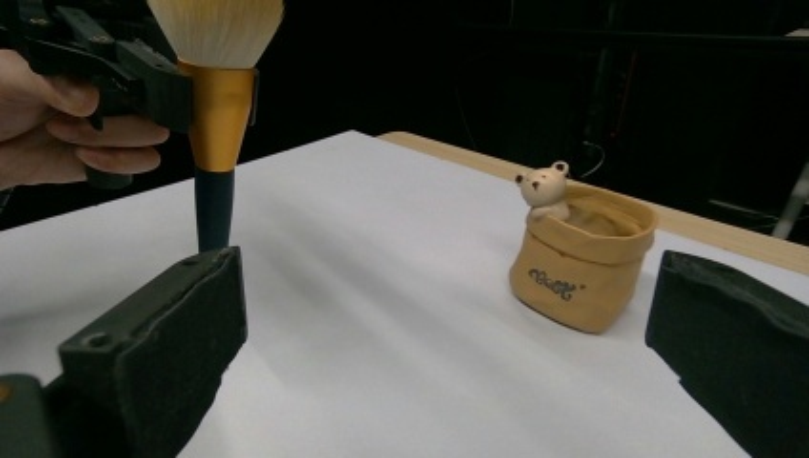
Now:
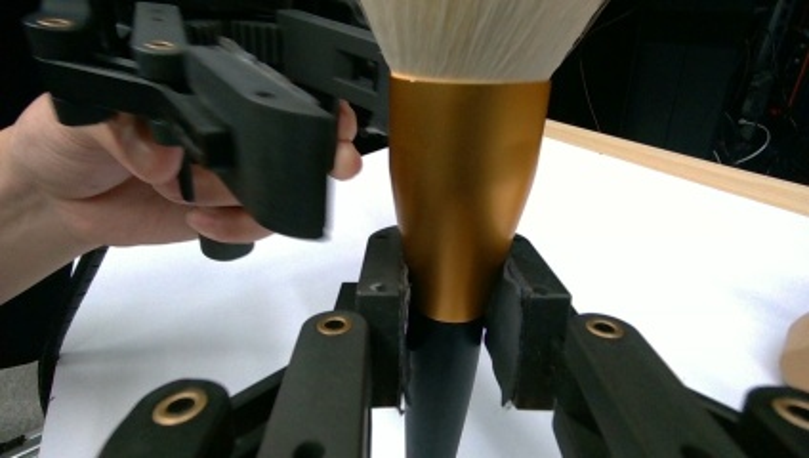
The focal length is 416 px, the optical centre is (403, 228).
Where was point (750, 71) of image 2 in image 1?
[588, 103]
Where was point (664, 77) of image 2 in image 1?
[522, 104]
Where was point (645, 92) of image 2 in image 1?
[509, 117]
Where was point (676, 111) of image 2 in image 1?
[533, 133]
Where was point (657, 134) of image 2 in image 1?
[520, 152]
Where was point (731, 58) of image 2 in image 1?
[568, 91]
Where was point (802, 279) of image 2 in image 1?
hidden
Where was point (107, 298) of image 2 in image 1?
out of view
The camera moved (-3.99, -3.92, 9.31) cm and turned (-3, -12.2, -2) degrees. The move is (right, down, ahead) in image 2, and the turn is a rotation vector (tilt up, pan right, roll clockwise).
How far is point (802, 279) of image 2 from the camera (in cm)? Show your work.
In image 1: hidden, so can't triangulate
Depth by eye ≈ 25.6 cm
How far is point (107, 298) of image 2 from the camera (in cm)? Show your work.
In image 1: out of view, so can't triangulate
Depth by eye ≈ 33.3 cm
